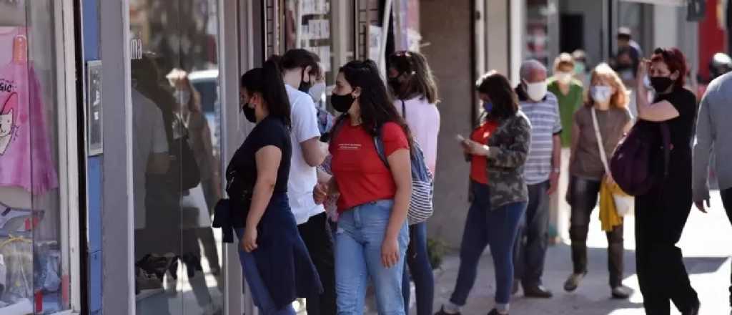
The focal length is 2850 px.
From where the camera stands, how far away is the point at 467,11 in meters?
25.7

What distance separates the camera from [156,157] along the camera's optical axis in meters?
15.6

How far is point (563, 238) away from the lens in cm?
2812

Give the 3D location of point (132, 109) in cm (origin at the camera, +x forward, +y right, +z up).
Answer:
(1482, -121, 25)

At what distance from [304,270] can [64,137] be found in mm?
1377

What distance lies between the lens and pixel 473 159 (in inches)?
739

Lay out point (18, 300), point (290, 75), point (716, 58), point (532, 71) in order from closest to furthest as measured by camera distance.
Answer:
point (18, 300) → point (290, 75) → point (532, 71) → point (716, 58)

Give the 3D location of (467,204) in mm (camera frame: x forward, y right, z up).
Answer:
(26203, 930, -430)

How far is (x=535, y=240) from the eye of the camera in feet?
68.7

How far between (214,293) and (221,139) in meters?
0.94

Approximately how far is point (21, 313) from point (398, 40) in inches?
386

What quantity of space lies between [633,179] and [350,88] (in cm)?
372

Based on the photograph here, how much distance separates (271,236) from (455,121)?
12692 millimetres

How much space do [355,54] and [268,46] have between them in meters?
3.40

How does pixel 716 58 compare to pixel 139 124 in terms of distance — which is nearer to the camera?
pixel 139 124

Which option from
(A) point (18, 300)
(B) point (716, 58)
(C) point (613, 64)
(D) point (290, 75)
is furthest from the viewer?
(C) point (613, 64)

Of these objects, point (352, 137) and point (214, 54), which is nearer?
point (352, 137)

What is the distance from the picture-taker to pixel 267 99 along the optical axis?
13453 millimetres

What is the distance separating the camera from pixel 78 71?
13.0 metres

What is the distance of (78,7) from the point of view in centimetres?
1299

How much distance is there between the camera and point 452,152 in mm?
26156

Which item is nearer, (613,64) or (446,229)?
(446,229)

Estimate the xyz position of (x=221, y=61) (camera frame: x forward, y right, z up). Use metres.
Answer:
(16.94, -0.86, 0.57)
